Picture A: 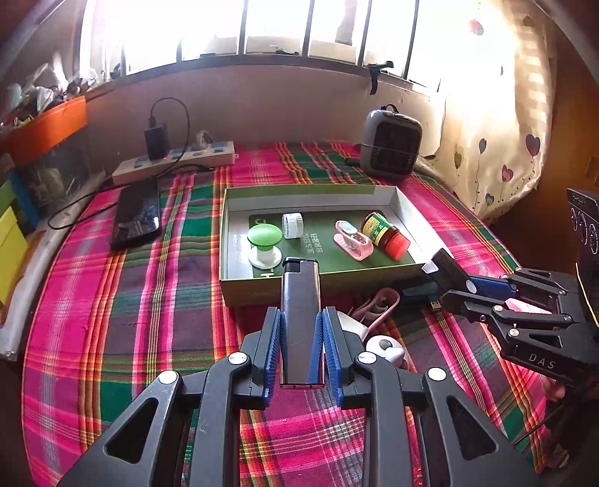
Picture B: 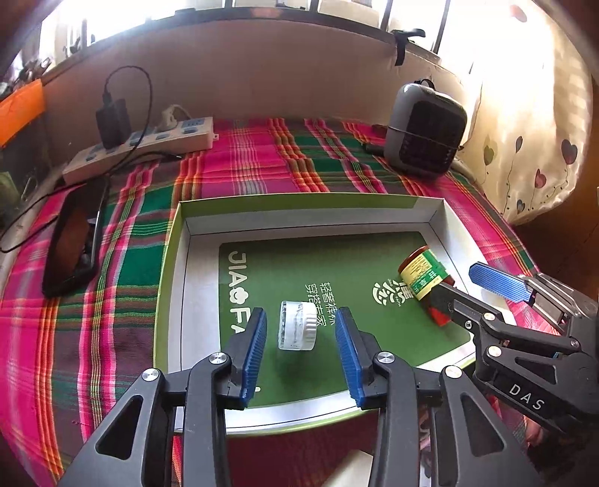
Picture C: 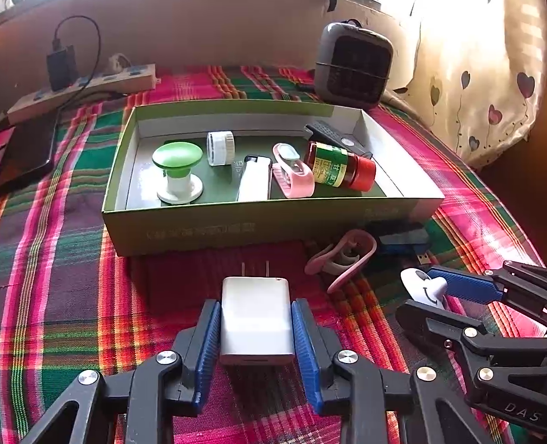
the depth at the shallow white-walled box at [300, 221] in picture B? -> 0.183 meters.
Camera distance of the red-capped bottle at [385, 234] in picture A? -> The camera is 0.241 meters from the red-capped bottle at [385, 234] in picture A.
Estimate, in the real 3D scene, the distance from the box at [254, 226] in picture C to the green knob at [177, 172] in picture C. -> The distance is about 0.062 meters.
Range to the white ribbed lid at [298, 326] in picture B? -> The white ribbed lid at [298, 326] in picture B sits about 0.111 meters away.
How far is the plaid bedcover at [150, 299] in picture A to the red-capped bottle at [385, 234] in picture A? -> Close to 0.253 meters.
